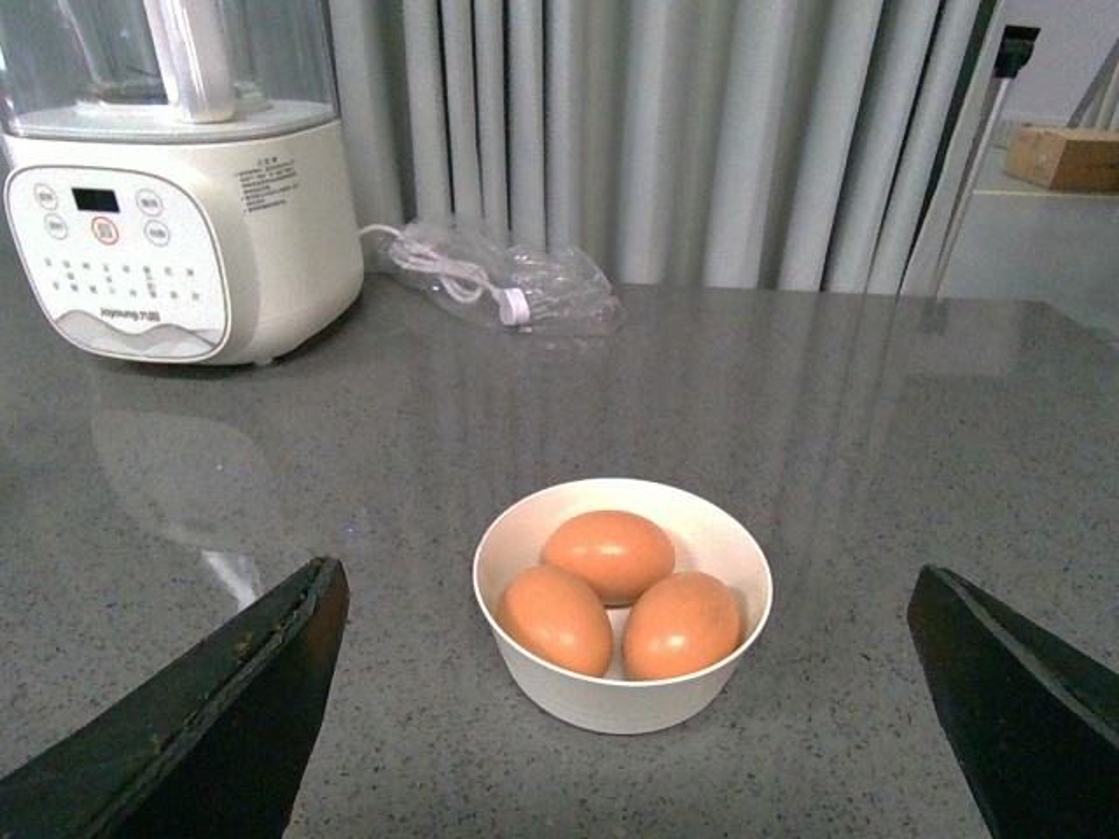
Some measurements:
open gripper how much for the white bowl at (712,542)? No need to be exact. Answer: 114 mm
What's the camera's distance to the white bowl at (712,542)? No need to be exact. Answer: 310 mm
